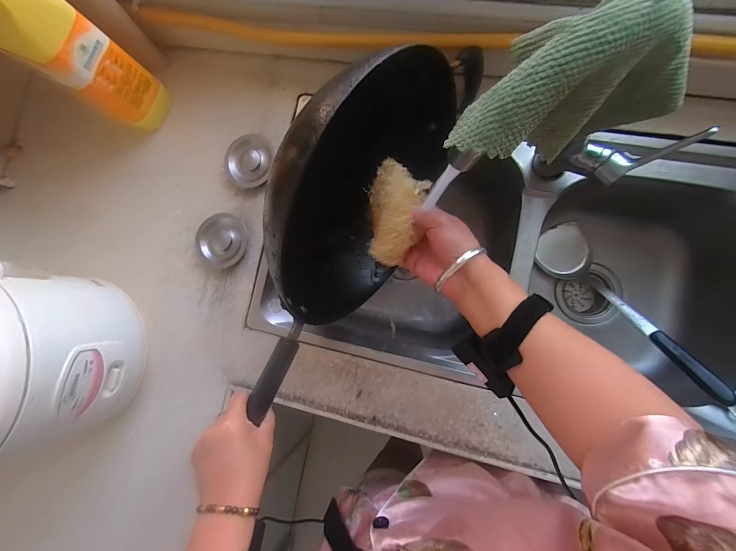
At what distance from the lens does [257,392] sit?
38.2 cm

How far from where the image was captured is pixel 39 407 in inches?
14.76

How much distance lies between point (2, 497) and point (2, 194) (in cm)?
52.7

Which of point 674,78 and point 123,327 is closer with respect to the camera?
point 674,78

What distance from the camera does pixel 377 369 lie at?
0.483 meters

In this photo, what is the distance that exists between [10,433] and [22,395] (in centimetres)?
4.5

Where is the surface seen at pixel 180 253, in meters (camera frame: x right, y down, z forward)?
(-0.302, -0.036, 0.547)

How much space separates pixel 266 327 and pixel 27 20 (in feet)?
1.445

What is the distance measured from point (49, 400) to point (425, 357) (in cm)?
45.4

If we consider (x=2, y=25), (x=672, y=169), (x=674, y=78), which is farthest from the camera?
(x=672, y=169)

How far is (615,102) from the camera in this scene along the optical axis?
276 mm

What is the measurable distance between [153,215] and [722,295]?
0.897 metres

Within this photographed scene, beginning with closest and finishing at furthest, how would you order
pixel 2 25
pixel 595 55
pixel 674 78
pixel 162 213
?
1. pixel 595 55
2. pixel 674 78
3. pixel 2 25
4. pixel 162 213

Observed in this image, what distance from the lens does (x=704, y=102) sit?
0.458 m

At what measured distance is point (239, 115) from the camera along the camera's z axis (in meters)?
0.556

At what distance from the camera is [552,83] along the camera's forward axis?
197 mm

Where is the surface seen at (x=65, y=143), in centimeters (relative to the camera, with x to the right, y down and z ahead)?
(-57.5, -25.1, 64.4)

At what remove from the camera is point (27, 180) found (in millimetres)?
625

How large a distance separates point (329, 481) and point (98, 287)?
884mm

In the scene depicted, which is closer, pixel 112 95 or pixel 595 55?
pixel 595 55

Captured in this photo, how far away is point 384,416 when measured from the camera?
47.4 cm

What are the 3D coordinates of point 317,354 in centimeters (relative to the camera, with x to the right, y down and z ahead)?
(-7.4, 11.6, 49.6)

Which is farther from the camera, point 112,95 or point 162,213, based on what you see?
point 162,213
